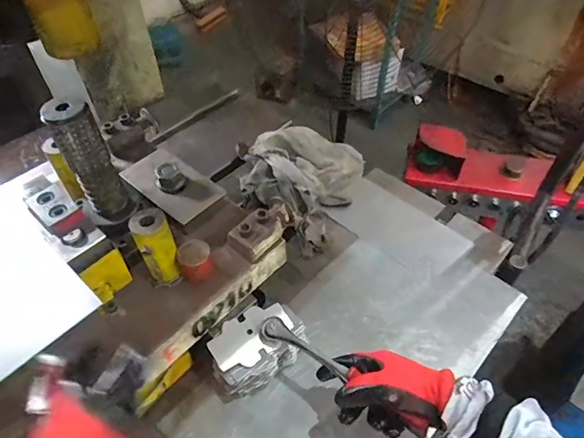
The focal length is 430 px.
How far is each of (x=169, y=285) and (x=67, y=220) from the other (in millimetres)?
139

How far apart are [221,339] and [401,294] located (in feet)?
0.958

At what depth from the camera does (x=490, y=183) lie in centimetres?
117.6

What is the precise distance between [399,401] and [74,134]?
42.7 centimetres

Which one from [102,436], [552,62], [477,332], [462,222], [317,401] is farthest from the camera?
[552,62]

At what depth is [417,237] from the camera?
0.750m

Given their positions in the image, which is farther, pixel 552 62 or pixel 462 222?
pixel 552 62

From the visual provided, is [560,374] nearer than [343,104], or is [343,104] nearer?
[560,374]

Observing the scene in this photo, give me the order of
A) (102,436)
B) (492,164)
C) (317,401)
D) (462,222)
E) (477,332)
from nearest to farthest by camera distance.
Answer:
(102,436)
(317,401)
(477,332)
(462,222)
(492,164)

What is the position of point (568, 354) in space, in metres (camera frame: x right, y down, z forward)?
(1.055, 0.516, 1.653)

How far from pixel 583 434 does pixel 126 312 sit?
89.0 cm

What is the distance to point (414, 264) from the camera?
0.710 meters

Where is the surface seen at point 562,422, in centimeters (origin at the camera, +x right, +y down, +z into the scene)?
(54.1, 40.8, 86.5)

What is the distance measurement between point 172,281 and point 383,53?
205.7cm

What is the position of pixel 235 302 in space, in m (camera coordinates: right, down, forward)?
(-0.074, 0.109, 0.564)

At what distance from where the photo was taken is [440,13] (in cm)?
255.4

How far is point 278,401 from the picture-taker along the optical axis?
0.564 meters

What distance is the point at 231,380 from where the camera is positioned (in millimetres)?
528

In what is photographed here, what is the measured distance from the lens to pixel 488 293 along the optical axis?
2.196 ft

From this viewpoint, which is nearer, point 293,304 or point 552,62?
point 293,304

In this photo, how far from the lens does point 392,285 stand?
2.244ft

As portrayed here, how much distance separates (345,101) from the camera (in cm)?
272.8

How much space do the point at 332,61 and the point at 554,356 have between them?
76.89 inches
